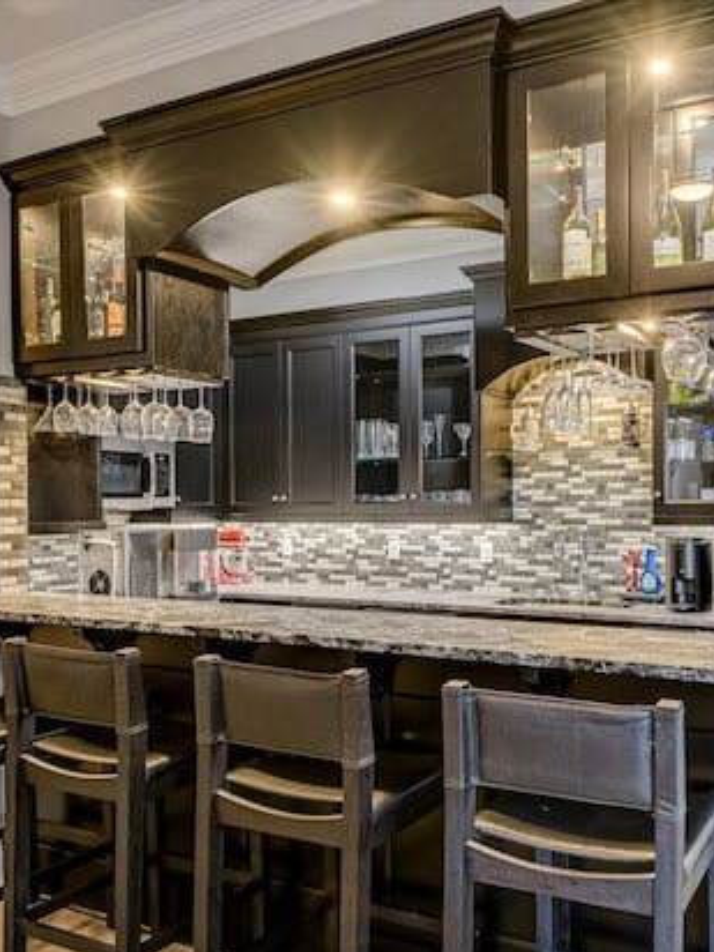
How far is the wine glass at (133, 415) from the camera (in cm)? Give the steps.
Edge pixels: (133, 392), (130, 439)
Real span ≈ 17.2 cm
Span in the image = √((133 − 130)² + (439 − 392)²) = 47 px
Focal length ≈ 910 px
Distance from the camera = focal length × real span / span in the image = 910 × 17.2 / 47 = 333.0 cm
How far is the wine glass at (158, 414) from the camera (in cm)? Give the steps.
Edge pixels: (156, 388), (150, 439)
Real span ≈ 19.0 cm
Span in the image = √((156 − 150)² + (439 − 388)²) = 51 px
Distance from the camera = focal length × real span / span in the image = 910 × 19.0 / 51 = 339.0 cm
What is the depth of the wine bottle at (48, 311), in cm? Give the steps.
Edge pixels: (51, 277), (46, 345)
Real span ≈ 25.8 cm
Span in the image = √((51 − 46)² + (345 − 277)²) = 68 px
Distance from the camera = focal length × real span / span in the image = 910 × 25.8 / 68 = 345.3 cm
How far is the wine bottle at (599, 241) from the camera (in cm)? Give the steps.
Edge pixels: (600, 206), (599, 276)
Real span ≈ 18.9 cm
Span in the image = √((600 − 599)² + (276 − 206)²) = 70 px
Distance from the camera = focal length × real span / span in the image = 910 × 18.9 / 70 = 245.7 cm
